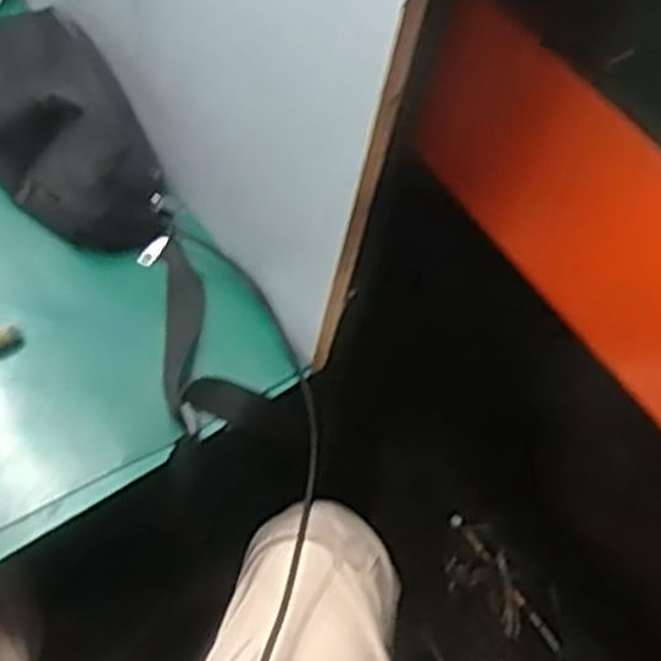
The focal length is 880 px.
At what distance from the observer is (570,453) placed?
121.1 centimetres

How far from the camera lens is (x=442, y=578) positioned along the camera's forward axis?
122.3cm

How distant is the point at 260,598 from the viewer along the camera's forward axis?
693mm

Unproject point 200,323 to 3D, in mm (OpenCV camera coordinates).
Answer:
(-108, -6, 718)

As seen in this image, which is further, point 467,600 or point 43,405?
point 467,600

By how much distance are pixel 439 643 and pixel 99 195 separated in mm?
788

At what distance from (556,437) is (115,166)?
739mm

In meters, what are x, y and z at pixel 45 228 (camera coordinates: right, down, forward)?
(-0.250, -0.089, 0.743)

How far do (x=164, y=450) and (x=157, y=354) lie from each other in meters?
0.086

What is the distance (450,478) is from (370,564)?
516 mm

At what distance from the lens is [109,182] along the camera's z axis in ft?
2.379

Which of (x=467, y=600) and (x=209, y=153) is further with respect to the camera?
(x=467, y=600)

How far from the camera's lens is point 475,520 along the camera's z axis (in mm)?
1233

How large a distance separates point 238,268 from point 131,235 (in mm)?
97

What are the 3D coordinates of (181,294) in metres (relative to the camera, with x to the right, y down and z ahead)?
(-0.128, -0.031, 0.737)

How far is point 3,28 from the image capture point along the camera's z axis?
796 mm

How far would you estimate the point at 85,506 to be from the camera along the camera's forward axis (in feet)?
2.070

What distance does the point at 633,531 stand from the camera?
1194mm

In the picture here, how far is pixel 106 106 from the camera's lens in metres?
0.714

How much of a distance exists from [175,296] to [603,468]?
705 mm
